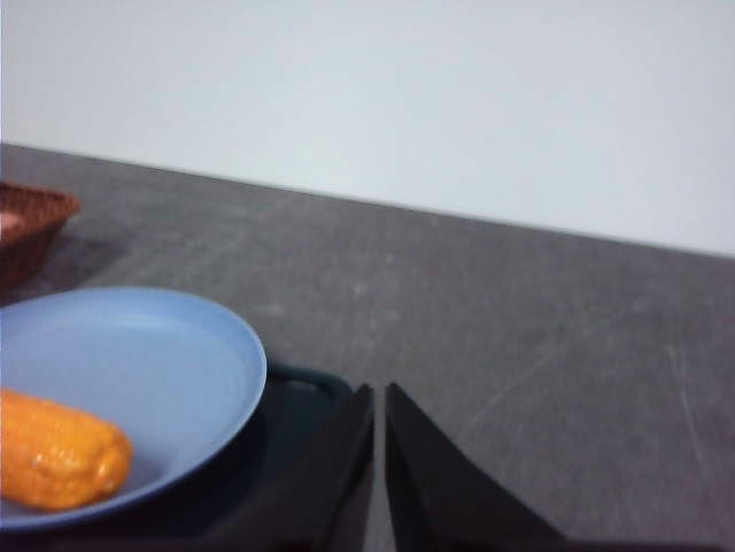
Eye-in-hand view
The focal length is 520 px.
between the spot at (654, 508) and the spot at (280, 75) which is further from camera
The spot at (280, 75) is further away.
the depth at the spot at (31, 498)? In mm, please.
Around 225 mm.
If I'm looking through this camera, how far away is the spot at (430, 478)? In mm, please.
The depth is 79 mm.
Find out if the spot at (49, 404) is farther than 180 mm from the camera
Yes
